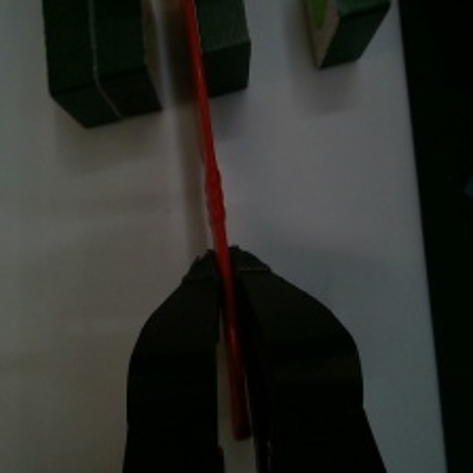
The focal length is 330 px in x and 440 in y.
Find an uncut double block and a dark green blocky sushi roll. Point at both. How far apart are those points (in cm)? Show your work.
Uncut double block: at (224, 41), depth ~ 12.5 cm
Dark green blocky sushi roll: at (66, 7), depth ~ 12.7 cm
Gap across the image ~ 6.2 cm
Depth gap = 12.7 - 12.5 = 0.2 cm
Total distance = sqrt(gap across the image**2 + depth gap**2) = sqrt(6.2**2 + 0.2**2) = 6.2 cm
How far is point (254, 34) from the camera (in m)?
0.165
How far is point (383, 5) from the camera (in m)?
0.126
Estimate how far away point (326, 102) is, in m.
0.162
